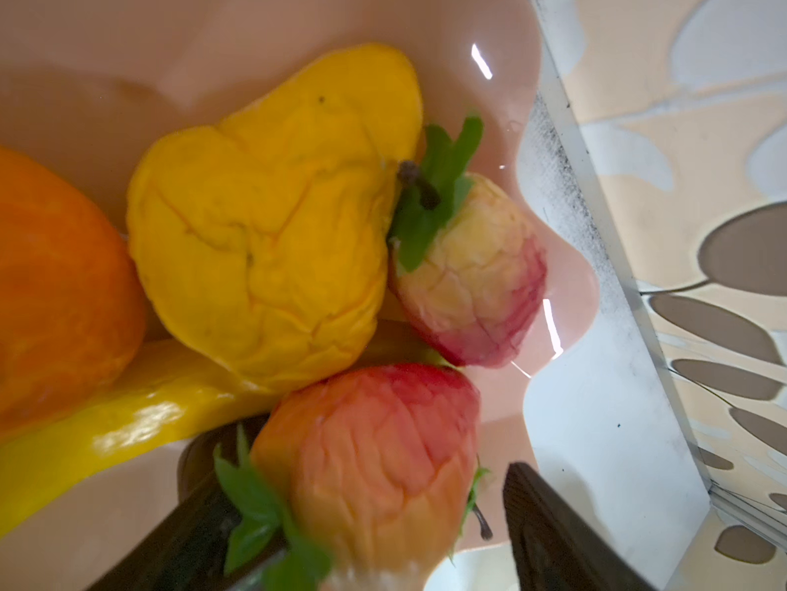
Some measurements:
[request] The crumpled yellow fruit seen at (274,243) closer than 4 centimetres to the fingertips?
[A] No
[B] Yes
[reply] A
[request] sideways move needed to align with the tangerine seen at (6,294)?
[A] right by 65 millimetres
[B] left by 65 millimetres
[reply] B
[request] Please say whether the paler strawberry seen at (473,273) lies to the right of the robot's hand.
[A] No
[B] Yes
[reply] B
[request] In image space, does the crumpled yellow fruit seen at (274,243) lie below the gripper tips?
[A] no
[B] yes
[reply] A
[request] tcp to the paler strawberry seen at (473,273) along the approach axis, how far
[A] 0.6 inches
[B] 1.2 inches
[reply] A
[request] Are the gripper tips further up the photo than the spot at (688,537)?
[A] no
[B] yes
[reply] B
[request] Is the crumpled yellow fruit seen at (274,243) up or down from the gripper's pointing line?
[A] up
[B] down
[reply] A
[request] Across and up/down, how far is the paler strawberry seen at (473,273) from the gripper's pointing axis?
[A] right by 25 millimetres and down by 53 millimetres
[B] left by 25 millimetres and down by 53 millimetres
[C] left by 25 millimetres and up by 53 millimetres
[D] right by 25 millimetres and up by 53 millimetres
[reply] D
